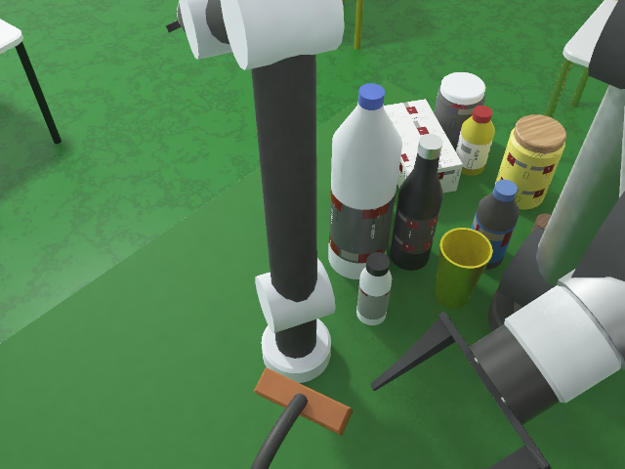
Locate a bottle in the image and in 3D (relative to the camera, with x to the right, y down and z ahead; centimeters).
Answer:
(362,183), at (6.3, -6.4, 80.4)

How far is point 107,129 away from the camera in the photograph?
2477 mm

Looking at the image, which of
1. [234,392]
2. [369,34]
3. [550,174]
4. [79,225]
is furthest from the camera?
[369,34]

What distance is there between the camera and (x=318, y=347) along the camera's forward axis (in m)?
0.847

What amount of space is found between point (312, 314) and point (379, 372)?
0.168 meters

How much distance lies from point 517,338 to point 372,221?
1.366 ft

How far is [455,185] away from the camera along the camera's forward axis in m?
1.065

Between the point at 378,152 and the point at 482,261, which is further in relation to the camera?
the point at 482,261

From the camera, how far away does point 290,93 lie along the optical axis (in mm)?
522

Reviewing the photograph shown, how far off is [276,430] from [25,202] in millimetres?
1950

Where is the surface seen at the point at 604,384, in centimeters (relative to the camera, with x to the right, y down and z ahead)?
(38.6, 19.8, 85.2)

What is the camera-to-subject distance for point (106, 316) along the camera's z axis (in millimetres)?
918

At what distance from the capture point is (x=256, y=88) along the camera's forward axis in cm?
53.3

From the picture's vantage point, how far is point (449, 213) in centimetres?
104.5

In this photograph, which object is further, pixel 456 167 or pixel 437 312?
pixel 456 167

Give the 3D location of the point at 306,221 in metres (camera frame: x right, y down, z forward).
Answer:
(-0.006, -0.013, 0.644)

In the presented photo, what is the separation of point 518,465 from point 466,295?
46.2 centimetres

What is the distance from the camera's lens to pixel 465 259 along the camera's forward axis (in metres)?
0.915
